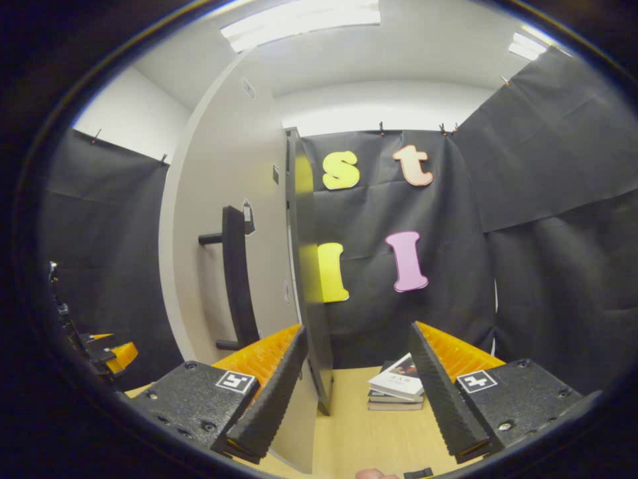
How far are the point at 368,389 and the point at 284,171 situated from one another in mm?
849

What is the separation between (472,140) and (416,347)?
1074mm

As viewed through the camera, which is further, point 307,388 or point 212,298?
point 307,388

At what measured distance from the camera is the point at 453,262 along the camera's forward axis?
79.4 centimetres

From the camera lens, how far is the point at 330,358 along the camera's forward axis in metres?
0.713

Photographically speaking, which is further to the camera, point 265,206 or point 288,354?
point 265,206

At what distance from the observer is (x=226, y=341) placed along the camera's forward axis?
5.61 inches

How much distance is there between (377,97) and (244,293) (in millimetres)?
1412

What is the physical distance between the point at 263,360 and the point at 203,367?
0.036m

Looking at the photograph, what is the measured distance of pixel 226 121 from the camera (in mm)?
190

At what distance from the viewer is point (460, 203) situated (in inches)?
31.58

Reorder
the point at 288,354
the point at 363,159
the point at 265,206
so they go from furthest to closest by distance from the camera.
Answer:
the point at 363,159
the point at 265,206
the point at 288,354

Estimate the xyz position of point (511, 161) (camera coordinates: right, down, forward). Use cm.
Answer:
(70.8, -35.6, 50.8)

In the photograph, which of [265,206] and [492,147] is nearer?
[265,206]

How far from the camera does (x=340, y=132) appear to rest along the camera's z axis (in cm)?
104.5

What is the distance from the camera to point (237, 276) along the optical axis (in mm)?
148

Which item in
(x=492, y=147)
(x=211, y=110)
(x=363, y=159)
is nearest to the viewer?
(x=211, y=110)

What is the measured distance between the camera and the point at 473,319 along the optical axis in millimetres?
733

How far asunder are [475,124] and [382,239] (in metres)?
0.796

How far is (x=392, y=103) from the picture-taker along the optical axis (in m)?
0.988

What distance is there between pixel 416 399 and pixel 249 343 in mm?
602

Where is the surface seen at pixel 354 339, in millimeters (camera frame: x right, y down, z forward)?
(144, 513, 854)

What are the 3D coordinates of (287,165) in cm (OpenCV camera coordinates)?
(-8.4, -20.6, 49.6)
